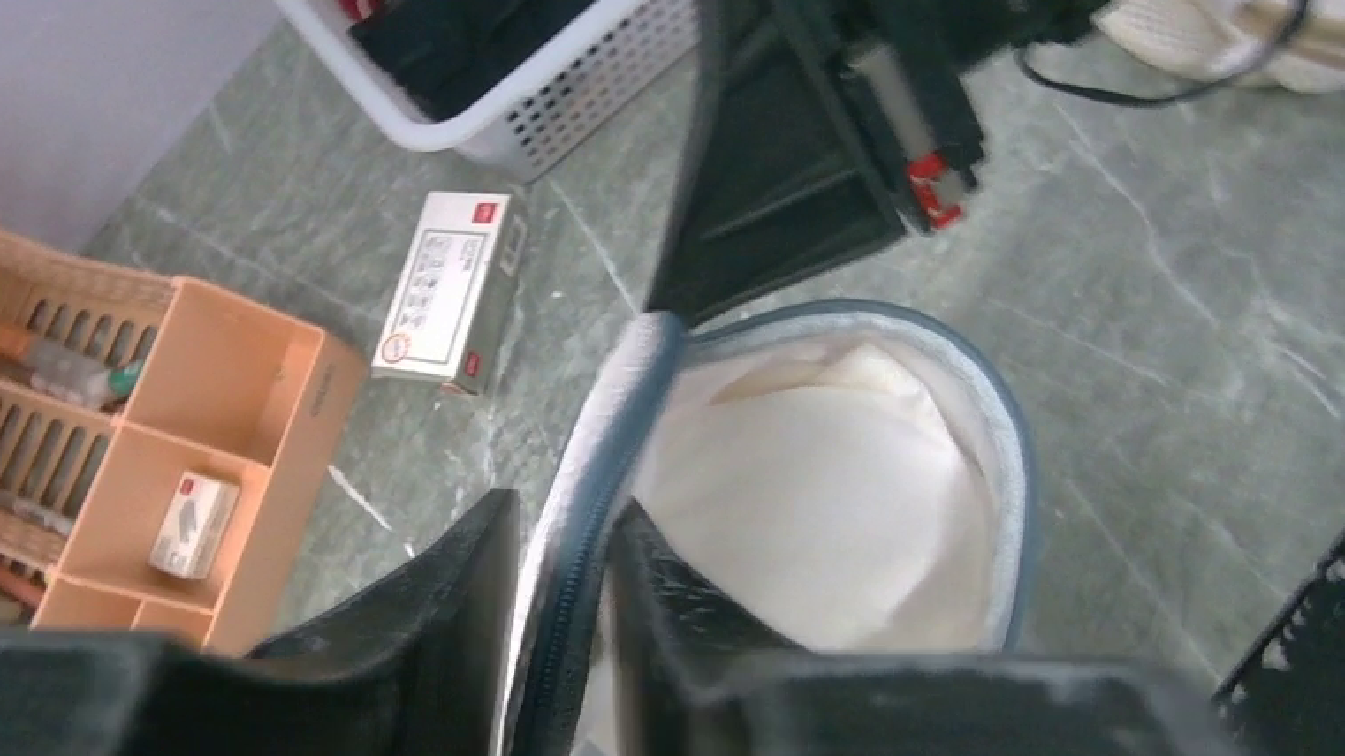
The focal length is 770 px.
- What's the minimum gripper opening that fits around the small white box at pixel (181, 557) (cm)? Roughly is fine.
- Something like 3cm.
